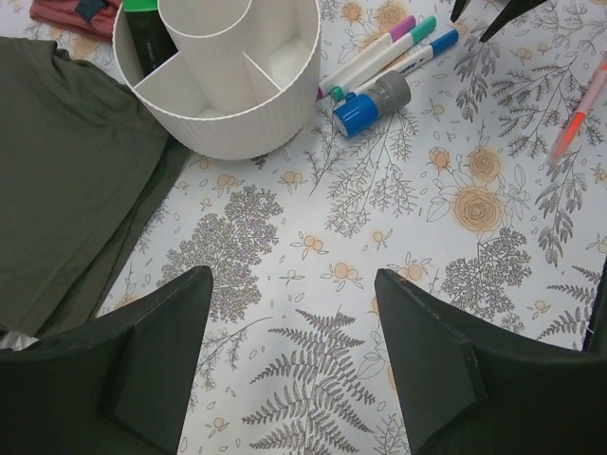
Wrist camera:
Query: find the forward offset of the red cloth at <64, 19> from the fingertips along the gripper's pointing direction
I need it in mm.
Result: It's 313 mm.
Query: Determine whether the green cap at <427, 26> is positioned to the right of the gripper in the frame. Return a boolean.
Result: true
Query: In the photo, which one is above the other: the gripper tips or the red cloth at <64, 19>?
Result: The red cloth at <64, 19> appears above the gripper tips in the photo.
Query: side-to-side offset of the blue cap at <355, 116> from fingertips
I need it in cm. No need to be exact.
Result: Around 5 cm right.
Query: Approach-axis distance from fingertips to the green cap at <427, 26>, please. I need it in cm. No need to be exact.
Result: 29 cm forward.
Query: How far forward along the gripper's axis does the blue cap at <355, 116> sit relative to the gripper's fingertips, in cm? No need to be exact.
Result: 19 cm or so.
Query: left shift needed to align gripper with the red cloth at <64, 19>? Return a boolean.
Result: true
